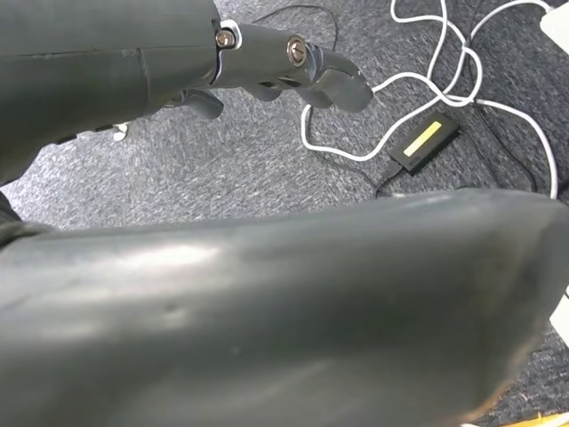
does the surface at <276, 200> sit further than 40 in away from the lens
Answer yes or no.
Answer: No.
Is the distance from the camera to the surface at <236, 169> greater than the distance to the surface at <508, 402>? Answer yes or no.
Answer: Yes.
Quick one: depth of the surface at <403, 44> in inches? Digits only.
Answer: 27.9
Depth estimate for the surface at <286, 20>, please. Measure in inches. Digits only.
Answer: 34.4
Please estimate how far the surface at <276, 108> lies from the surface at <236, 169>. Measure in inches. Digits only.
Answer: 5.8
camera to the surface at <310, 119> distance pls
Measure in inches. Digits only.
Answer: 29.1
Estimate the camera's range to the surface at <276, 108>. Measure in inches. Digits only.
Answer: 31.1
